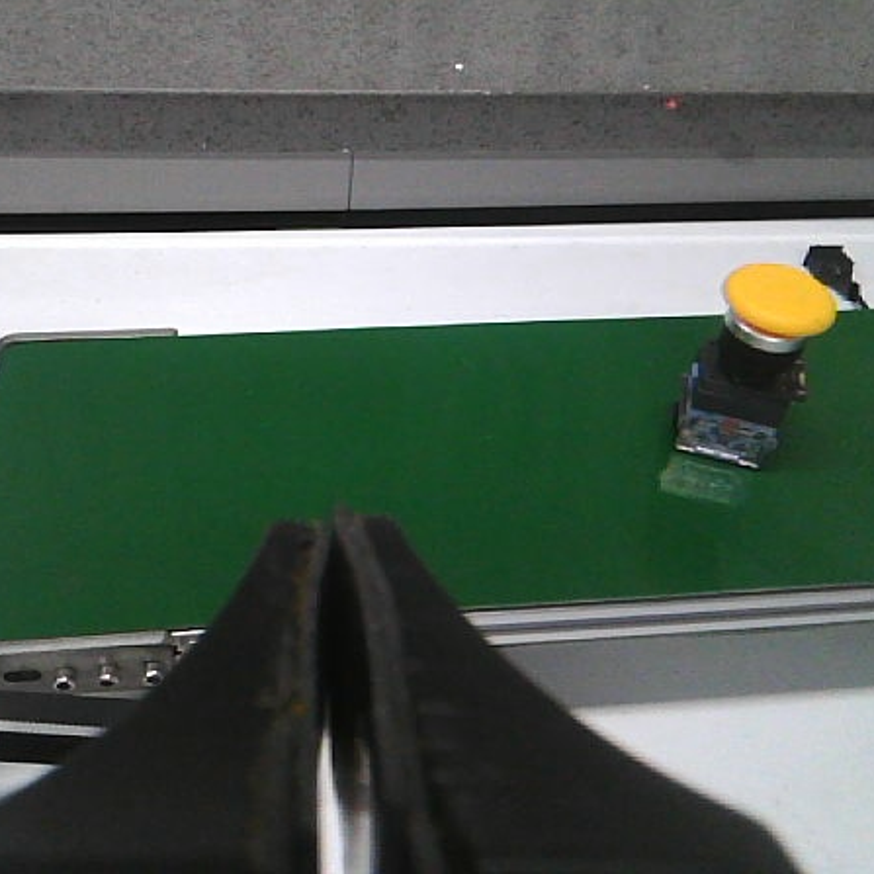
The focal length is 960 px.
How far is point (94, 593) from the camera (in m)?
0.325
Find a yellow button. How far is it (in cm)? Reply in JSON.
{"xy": [777, 298], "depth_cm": 35.3}
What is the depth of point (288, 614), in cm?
9.1
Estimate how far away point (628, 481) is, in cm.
36.8
